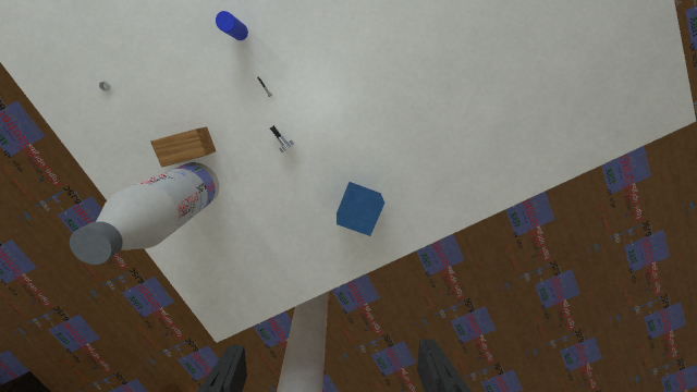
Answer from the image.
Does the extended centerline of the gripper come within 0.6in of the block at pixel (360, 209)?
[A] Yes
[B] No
B
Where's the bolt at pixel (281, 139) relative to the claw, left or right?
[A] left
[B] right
A
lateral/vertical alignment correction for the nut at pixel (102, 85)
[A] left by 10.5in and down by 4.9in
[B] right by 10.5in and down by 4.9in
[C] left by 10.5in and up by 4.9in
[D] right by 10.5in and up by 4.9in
C
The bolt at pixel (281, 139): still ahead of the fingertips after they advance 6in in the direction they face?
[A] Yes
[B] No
A
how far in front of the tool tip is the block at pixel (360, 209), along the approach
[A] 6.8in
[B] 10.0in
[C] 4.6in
B
